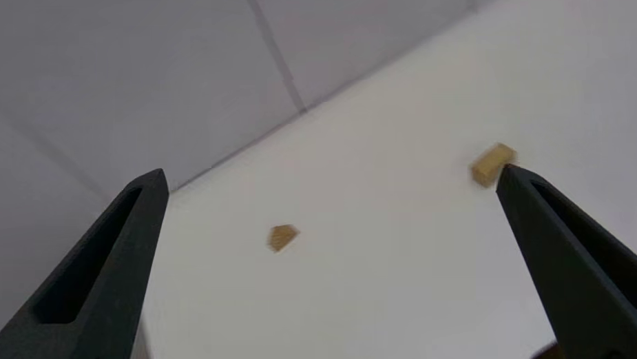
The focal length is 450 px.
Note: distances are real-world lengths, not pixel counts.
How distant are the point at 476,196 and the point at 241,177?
414 mm

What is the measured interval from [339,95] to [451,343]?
51.7cm

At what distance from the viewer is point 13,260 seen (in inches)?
31.54

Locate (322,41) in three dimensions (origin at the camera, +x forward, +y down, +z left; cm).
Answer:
(81.3, -24.7, -0.7)

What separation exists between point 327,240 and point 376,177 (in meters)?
0.14

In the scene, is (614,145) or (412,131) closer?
(614,145)

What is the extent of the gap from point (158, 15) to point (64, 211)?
15.49 inches

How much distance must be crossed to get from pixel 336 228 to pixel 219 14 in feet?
1.24

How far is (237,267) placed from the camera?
27.63 inches

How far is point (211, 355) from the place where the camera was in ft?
2.03

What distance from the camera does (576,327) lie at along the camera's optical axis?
90 millimetres

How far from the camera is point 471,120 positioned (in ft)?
2.44

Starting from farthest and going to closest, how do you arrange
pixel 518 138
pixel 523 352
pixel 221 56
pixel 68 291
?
pixel 221 56, pixel 518 138, pixel 523 352, pixel 68 291

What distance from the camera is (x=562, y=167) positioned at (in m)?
0.64

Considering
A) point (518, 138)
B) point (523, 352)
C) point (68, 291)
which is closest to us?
point (68, 291)

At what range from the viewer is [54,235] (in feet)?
2.65

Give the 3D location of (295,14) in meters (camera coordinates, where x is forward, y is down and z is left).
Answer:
(0.756, -0.274, 0.039)

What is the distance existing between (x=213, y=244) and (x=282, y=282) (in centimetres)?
15.9

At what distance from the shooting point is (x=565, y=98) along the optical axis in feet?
2.34

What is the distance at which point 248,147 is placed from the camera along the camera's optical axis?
873 mm

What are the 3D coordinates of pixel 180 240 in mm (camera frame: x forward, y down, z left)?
(778, 108, 245)

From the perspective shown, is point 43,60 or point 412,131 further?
point 412,131

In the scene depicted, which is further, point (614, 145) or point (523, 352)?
point (614, 145)
